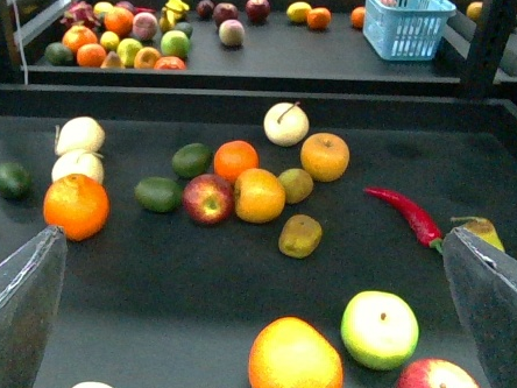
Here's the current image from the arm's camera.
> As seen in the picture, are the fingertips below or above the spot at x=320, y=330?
Above.
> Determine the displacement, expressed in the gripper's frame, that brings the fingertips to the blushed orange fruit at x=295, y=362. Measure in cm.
Right: 7.2 centimetres; down: 35.1 centimetres; forward: 21.1 centimetres.
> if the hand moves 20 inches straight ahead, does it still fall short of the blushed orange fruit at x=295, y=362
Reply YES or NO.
NO.
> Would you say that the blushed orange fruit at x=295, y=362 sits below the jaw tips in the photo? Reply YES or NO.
YES.
